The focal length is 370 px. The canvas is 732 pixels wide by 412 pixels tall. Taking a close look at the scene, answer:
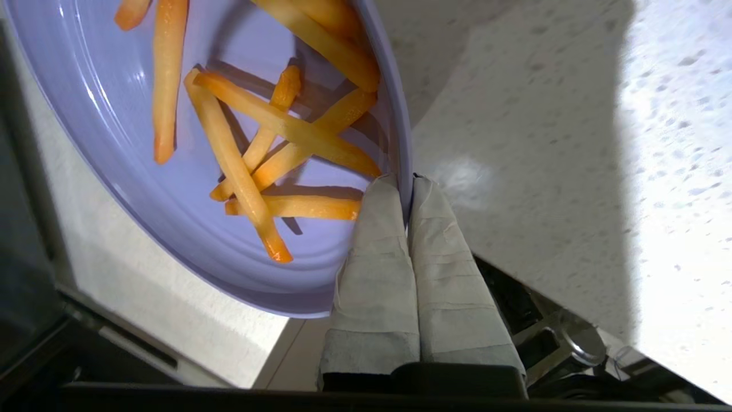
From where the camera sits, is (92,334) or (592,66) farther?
(92,334)

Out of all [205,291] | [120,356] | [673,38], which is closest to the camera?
[673,38]

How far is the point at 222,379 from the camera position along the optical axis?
44.1cm

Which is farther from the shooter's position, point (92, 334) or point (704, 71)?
point (92, 334)

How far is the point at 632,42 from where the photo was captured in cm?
13.6

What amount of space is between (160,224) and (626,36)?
9.01 inches

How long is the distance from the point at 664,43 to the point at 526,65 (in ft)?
0.153

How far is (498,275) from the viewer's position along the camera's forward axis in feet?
0.724

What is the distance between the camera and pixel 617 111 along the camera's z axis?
151 mm

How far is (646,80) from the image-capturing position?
0.141 m

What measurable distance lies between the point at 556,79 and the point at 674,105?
0.147 ft

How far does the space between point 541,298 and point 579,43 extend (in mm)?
145

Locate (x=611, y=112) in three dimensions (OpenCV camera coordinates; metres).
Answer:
(0.102, -0.040, 0.152)

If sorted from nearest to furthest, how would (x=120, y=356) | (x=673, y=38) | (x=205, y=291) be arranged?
1. (x=673, y=38)
2. (x=205, y=291)
3. (x=120, y=356)

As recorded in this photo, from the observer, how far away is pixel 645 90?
143 millimetres

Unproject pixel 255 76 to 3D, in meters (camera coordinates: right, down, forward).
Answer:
(-0.046, -0.055, 0.154)

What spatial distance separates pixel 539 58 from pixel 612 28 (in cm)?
2.6

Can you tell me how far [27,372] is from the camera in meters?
0.390

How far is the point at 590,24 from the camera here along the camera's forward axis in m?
0.137

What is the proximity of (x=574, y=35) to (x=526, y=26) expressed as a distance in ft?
0.060

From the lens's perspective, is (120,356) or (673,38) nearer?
(673,38)

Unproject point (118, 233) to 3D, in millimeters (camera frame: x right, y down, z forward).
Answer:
(-216, 22, 318)

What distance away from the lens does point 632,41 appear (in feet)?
0.445
